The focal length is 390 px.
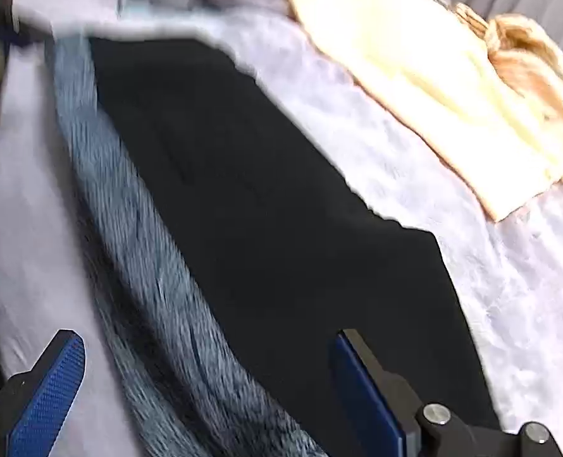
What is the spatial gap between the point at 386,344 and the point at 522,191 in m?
0.361

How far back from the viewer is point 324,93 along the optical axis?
435 millimetres

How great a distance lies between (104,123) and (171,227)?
0.329 feet

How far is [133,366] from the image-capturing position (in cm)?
16.1

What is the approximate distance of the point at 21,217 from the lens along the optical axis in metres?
0.193

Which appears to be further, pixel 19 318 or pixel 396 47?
pixel 396 47

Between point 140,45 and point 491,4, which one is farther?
point 491,4

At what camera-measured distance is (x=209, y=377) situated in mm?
158

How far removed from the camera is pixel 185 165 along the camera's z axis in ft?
0.795

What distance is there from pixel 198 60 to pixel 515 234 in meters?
0.383

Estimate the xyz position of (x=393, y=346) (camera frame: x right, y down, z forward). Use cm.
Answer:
(6.5, 6.5, 20.7)

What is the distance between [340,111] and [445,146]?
14.1cm

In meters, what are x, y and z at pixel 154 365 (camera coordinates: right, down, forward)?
(-0.056, 0.063, 0.163)

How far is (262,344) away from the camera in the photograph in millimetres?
181

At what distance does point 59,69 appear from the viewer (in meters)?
0.263

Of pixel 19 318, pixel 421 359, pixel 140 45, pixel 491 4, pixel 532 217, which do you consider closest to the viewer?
pixel 19 318

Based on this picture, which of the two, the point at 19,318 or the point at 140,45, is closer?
the point at 19,318

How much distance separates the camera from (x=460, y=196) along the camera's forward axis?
1.268ft

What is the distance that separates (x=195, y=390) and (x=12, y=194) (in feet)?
0.550

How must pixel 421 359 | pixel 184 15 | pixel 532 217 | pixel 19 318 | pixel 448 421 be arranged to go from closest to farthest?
pixel 448 421 < pixel 19 318 < pixel 421 359 < pixel 532 217 < pixel 184 15

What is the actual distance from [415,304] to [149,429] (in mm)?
169

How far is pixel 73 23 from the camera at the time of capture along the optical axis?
350mm

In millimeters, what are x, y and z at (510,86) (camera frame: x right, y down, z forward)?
(562, -328, 764)
